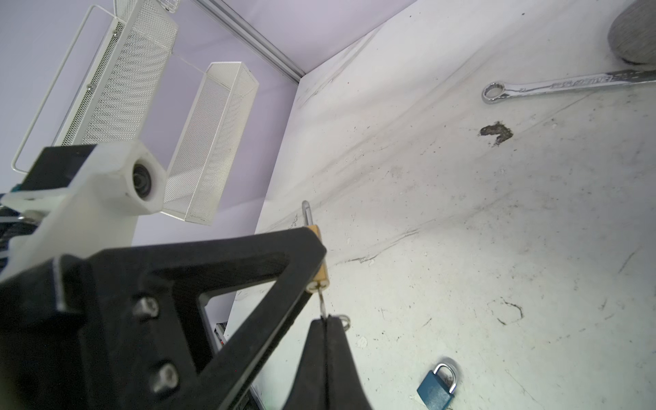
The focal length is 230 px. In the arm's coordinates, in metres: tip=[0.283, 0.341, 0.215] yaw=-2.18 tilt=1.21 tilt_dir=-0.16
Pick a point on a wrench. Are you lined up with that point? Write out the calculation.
Wrench: pixel (497, 91)
Spot straight below the gripper: (321, 329)
Error right in the image: about 0.088 m
Error up in the image: about 0.223 m
Image right, in the arm's axes = (cos(yaw), sin(yaw)) = (cos(-2.18), sin(-2.18)) = (-0.572, -0.820)
Image up, in the arm's axes = (-sin(yaw), cos(yaw)) = (0.820, -0.572)
Move = error right * image right + error up * image up = 0.088 * (-0.572, -0.820) + 0.223 * (0.820, -0.572) = (0.133, -0.200) m
New position = tip + move = (0.283, 0.341) + (0.133, -0.200) = (0.416, 0.141) m
Length of the move = sqrt(0.133^2 + (-0.200)^2) = 0.240 m
Lined up (within 0.02 m)? 0.240 >= 0.02, so no
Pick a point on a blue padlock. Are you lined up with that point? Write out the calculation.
Blue padlock: pixel (436, 393)
Spot straight below the gripper: (321, 329)
Error right in the image: about -0.051 m, ignoring height (the point only appears right of the landing spot because of the viewpoint)
Error up in the image: about -0.042 m
Image right, in the arm's axes = (cos(yaw), sin(yaw)) = (cos(-2.18), sin(-2.18)) = (-0.572, -0.820)
Image up, in the arm's axes = (-sin(yaw), cos(yaw)) = (0.820, -0.572)
Move = error right * image right + error up * image up = -0.051 * (-0.572, -0.820) + (-0.042) * (0.820, -0.572) = (-0.005, 0.066) m
New position = tip + move = (0.283, 0.341) + (-0.005, 0.066) = (0.278, 0.407) m
Length of the move = sqrt((-0.005)^2 + 0.066^2) = 0.066 m
Lined up (within 0.02 m)? 0.066 >= 0.02, so no
